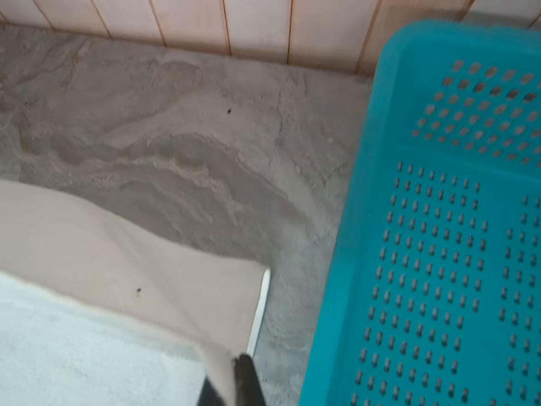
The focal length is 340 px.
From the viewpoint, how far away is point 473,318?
0.283 m

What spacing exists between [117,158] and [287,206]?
0.572 feet

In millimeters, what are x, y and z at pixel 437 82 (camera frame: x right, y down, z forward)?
(117, -82, 255)

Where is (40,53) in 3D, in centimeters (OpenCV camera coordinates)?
(-26.8, -16.2, 35.5)

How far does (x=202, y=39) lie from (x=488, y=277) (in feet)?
1.085

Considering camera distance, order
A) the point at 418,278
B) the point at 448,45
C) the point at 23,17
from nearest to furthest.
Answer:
the point at 448,45, the point at 418,278, the point at 23,17

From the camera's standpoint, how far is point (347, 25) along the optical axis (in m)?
0.306

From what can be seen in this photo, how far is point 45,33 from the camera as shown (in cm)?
36.2

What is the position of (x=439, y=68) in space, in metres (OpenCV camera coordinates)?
(0.114, -0.088, 0.245)

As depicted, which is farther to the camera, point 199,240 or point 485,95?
point 199,240

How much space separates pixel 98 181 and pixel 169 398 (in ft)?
0.632

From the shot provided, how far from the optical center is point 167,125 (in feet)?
1.086

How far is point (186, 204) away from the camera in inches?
12.22

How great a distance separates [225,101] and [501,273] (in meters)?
0.271

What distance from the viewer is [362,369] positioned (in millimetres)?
272

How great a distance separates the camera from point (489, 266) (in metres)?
0.292

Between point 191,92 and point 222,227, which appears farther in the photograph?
point 191,92

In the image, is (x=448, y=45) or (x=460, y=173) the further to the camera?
(x=460, y=173)

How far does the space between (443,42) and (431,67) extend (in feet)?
0.060

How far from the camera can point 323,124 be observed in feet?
1.078

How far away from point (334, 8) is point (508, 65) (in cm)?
13.6

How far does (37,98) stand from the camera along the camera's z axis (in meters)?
0.341

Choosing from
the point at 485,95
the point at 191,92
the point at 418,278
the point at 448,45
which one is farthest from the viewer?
the point at 191,92
